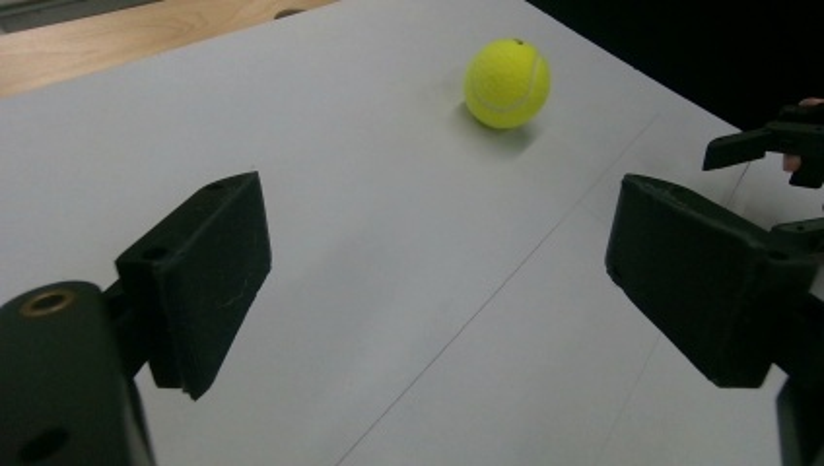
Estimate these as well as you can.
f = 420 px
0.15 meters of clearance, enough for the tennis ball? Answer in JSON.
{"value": true}
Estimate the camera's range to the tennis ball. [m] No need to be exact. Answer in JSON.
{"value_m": 0.30}
